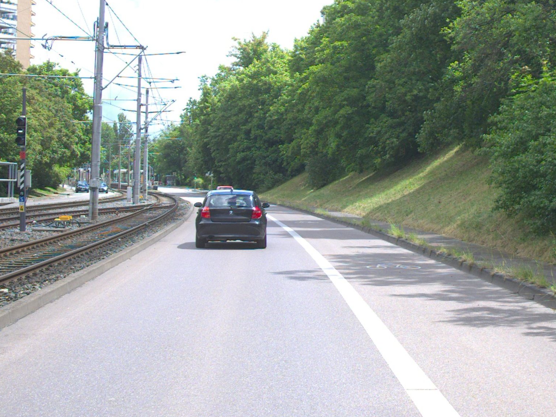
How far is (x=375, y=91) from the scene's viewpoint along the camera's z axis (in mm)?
78438

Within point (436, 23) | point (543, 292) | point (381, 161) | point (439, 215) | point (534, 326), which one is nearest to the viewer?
point (534, 326)

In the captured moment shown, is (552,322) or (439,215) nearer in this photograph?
(552,322)

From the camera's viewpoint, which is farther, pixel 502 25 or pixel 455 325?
pixel 502 25

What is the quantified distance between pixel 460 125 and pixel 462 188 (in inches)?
294

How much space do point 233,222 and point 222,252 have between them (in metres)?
1.03

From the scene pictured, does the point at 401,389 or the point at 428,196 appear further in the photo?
the point at 428,196

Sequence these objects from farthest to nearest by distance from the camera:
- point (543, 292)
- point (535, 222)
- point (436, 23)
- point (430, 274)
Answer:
point (436, 23) → point (535, 222) → point (430, 274) → point (543, 292)

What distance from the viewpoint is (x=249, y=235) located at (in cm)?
2901

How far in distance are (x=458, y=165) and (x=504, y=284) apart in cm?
4085

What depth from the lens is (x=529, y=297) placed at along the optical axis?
56.9 feet

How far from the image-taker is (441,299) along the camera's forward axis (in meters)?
16.9

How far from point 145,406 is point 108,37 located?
1764 inches

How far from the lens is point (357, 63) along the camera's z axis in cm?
7964

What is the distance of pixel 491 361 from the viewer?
11026 millimetres

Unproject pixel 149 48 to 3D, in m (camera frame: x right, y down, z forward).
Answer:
(-5.35, -6.63, 52.36)

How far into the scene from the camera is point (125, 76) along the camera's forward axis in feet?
172

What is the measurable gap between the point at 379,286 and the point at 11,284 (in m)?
5.48

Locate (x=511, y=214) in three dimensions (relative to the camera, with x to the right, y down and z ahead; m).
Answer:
(5.74, 0.16, 30.67)

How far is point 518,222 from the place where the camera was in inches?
1150

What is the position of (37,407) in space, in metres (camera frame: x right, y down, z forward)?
(-1.66, 1.37, 8.70)

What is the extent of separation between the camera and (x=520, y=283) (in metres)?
18.3

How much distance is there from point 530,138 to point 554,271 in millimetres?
5601
